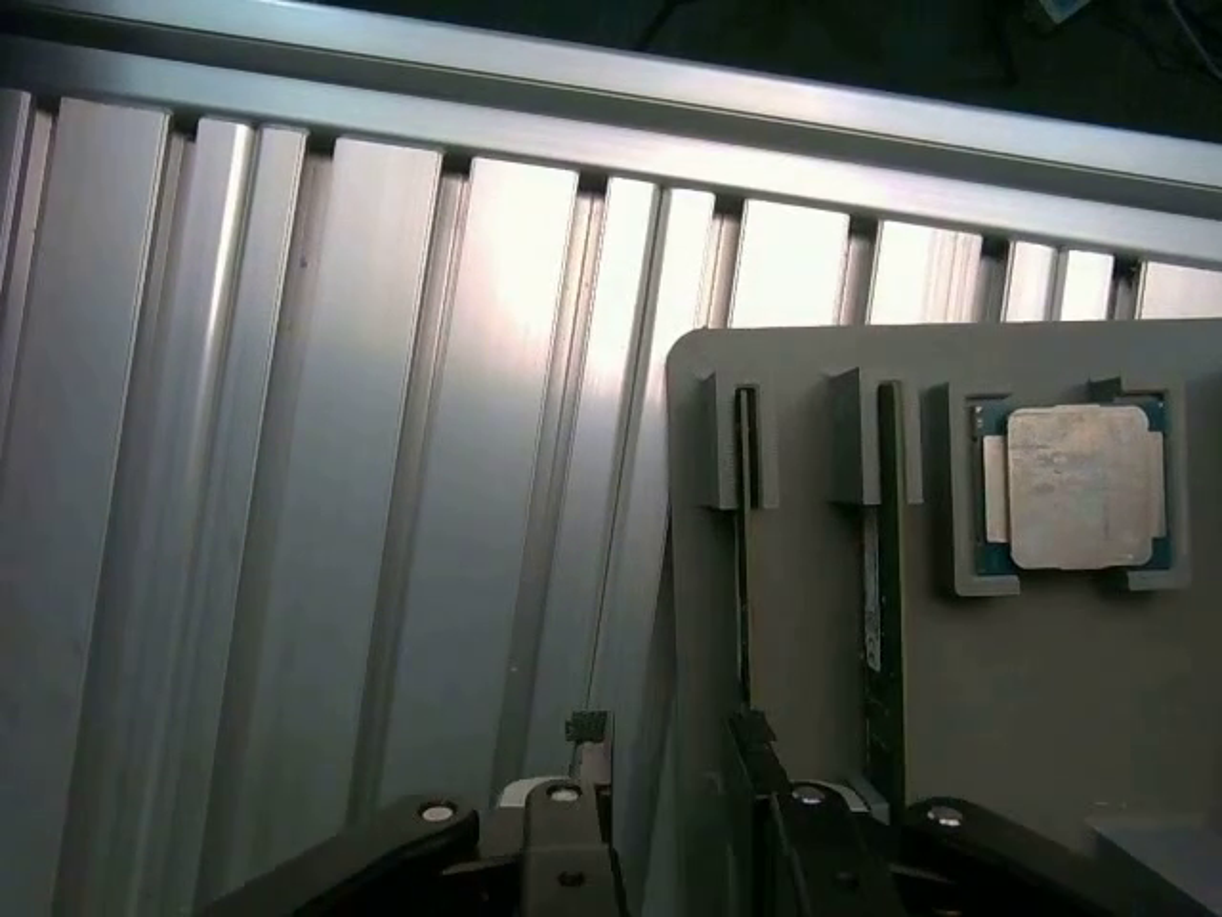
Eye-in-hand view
Prompt: How far should the jaws open to grab the square metal processor chip? Use inches. Tell me briefly.
Response: 1.7 inches or so.

